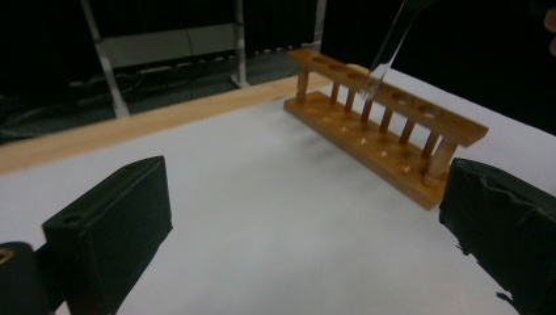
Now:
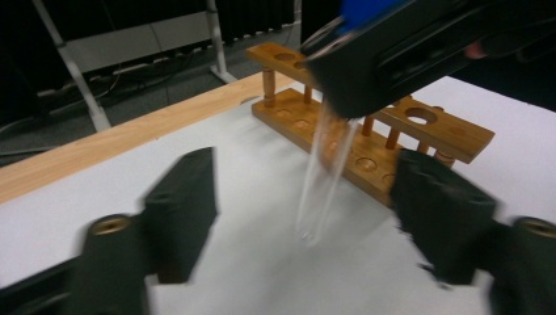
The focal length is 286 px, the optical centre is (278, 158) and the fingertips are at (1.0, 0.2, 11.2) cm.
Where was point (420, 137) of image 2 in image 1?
[431, 126]
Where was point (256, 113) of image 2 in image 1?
[288, 108]
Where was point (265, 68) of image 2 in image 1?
[302, 70]
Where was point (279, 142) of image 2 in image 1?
[307, 132]
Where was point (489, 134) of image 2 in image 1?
[484, 128]
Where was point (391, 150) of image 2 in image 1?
[404, 145]
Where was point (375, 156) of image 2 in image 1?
[389, 149]
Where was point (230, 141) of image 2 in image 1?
[263, 128]
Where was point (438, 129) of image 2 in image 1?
[445, 122]
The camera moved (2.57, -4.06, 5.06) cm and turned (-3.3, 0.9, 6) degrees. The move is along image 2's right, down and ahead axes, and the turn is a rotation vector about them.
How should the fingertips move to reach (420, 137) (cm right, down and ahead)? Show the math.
Same point in image 1: (431, 126)
Lens distortion: small
Corrected for the turn = (431, 126) rotated by (3.3, -0.9, -6) degrees = (422, 94)
Shift in y = 94 - 137 = -43 px
Pixels from centre = 94 - 158 = -64 px
Depth = (focal length × move down - pixels from centre × move ahead) / shift = (286 × (-4.06) - (-64) × 5.06) / (-43) = (-1161.16 - (-323.84)) / (-43) = -837.32 / (-43) = 19.5 cm
Right of the camera = (x - centre x) × depth / focal length = (420 - 278) × 19.5 / 286 = 9.7 cm
Down from the camera = (y - centre y) × depth / focal length = (137 - 158) × 19.5 / 286 = -1.4 cm
Offset = (right, down, depth) - fingertips = (9.7, -1.4, 19.5) - (1.0, 0.2, 11.2) = (8.7, -1.6, 8.3) cm
Between the fingers? no
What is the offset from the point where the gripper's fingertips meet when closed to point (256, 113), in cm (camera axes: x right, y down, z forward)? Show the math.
Same point in image 1: (288, 108)
Lens distortion: small
Corrected for the turn = (288, 108) rotated by (3.3, -0.9, -6) degrees = (277, 90)
Shift in y = 90 - 113 = -23 px
Pixels from centre = 90 - 158 = -68 px
Depth = (focal length × move down - pixels from centre × move ahead) / shift = (286 × (-4.06) - (-68) × 5.06) / (-23) = (-1161.16 - (-344.08)) / (-23) = -817.08 / (-23) = 35.5 cm
Right of the camera = (x - centre x) × depth / focal length = (256 - 278) × 35.5 / 286 = -2.7 cm
Down from the camera = (y - centre y) × depth / focal length = (113 - 158) × 35.5 / 286 = -5.6 cm
Offset = (right, down, depth) - fingertips = (-2.7, -5.6, 35.5) - (1.0, 0.2, 11.2) = (-3.7, -5.8, 24.3) cm
Between the fingers? no
